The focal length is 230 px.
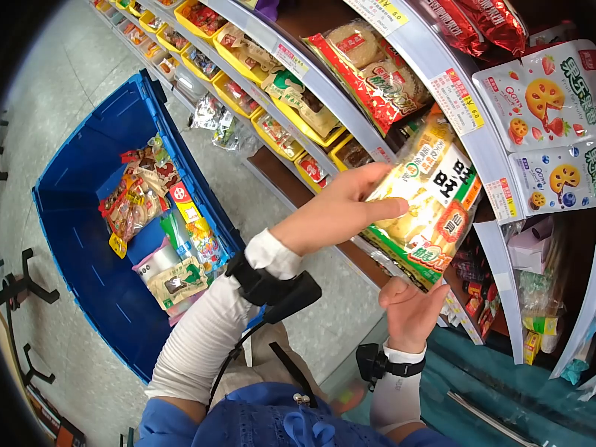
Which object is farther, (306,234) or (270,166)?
(270,166)

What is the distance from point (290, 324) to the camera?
3.975 ft

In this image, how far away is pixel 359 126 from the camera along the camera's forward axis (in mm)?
311

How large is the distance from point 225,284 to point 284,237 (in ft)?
0.24

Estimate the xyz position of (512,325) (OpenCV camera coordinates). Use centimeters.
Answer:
(53.4, 26.3, 34.0)

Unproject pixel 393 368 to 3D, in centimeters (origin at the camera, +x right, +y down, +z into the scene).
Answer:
(13.1, 21.1, 26.0)

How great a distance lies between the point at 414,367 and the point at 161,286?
0.61 m

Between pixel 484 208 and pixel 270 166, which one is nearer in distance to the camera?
pixel 484 208

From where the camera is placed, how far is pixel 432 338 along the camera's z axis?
973 mm

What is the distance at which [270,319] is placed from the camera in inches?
9.50

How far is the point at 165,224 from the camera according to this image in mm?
557

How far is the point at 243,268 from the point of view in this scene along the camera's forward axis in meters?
0.20

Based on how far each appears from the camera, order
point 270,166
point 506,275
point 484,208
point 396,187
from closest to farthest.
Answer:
point 396,187 → point 484,208 → point 506,275 → point 270,166

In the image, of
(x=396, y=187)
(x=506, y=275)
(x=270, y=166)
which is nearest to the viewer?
(x=396, y=187)

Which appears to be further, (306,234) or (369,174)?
(369,174)

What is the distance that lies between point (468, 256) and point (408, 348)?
1.155ft

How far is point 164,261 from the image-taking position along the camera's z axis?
555 millimetres

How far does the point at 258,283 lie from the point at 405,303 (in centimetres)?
20.0

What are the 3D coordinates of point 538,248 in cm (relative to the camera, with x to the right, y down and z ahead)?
(34.8, 3.3, 19.1)

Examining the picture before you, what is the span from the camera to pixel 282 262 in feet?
0.64

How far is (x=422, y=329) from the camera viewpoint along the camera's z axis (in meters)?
0.22

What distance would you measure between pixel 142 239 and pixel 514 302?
3.233ft

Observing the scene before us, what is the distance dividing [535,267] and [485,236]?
0.12m
